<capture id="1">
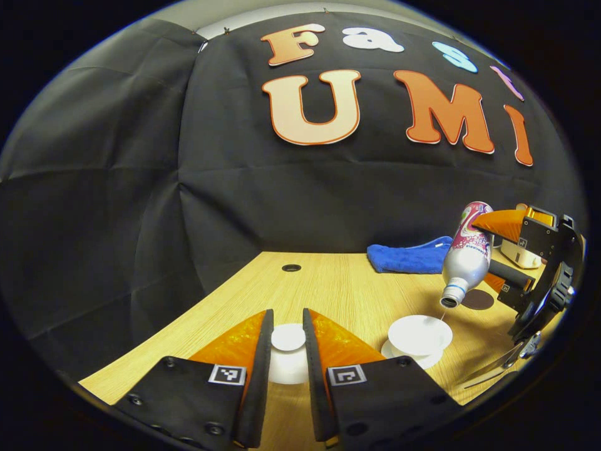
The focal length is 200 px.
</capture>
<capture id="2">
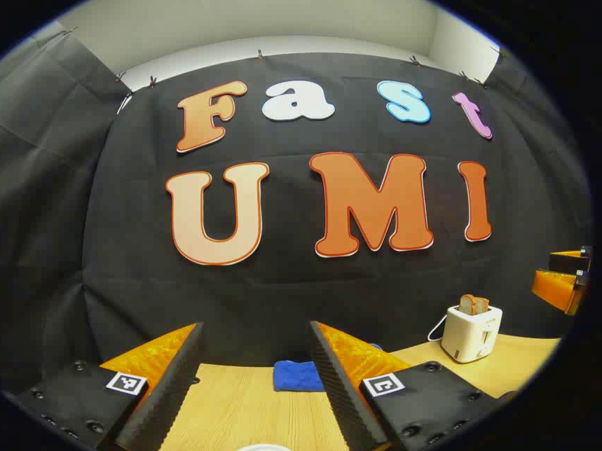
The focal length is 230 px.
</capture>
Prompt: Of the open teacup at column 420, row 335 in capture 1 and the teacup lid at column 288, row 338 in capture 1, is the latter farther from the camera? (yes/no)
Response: No

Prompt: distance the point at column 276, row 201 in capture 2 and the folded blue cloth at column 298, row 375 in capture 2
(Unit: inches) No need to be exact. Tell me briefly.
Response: Straight line: 22 inches.

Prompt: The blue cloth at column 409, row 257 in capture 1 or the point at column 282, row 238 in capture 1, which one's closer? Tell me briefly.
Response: The blue cloth at column 409, row 257 in capture 1 is in front.

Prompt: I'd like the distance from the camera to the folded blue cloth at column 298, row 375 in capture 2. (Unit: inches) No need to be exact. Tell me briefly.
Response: Approximately 19 inches.

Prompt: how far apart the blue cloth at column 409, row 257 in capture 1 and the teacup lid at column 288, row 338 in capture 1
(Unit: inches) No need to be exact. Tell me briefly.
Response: That's roughly 22 inches.

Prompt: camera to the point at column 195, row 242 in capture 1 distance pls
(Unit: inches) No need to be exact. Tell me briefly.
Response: The camera is 26 inches from the point at column 195, row 242 in capture 1.

